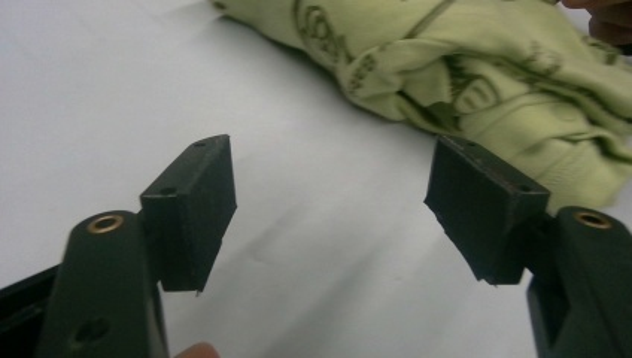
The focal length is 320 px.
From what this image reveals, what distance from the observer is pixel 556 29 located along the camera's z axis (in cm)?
15.3

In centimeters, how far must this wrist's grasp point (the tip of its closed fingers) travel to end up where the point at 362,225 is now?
3.6

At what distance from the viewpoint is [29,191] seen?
0.373ft

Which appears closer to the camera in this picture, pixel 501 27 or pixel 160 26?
pixel 501 27

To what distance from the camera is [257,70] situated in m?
0.171

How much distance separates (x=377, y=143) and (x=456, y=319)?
3.26 inches

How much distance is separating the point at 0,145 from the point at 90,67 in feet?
0.167

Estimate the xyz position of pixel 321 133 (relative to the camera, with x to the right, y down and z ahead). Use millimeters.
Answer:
(2, -22, 155)

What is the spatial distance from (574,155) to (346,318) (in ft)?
0.365

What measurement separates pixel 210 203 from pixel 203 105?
8.4cm

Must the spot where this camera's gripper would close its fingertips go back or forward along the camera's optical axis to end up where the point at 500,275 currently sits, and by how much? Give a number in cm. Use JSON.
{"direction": "back", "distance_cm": 3.4}

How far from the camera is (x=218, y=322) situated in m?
0.102

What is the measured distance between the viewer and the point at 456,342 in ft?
0.369

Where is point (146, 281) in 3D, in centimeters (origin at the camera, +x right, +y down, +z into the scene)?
(-2.9, 1.8, 5.5)

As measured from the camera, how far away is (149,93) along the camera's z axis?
0.488ft

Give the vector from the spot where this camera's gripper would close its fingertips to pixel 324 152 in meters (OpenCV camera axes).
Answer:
(-0.001, -0.008, 0.041)

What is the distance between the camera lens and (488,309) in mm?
121

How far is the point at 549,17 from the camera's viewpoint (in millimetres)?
156

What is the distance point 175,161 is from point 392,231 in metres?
0.087

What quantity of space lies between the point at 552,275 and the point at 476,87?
0.090 m

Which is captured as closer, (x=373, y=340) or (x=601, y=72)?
(x=373, y=340)

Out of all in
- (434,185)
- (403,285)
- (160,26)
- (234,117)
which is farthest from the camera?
(160,26)

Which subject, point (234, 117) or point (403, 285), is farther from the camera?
point (234, 117)

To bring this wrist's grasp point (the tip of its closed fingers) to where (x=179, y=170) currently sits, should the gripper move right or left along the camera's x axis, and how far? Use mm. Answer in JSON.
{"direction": "left", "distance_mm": 38}

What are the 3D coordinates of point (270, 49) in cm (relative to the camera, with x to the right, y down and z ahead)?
(-2.6, -7.3, 18.3)

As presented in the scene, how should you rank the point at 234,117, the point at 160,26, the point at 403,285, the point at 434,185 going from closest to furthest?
the point at 434,185
the point at 403,285
the point at 234,117
the point at 160,26

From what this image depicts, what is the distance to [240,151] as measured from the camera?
0.140m
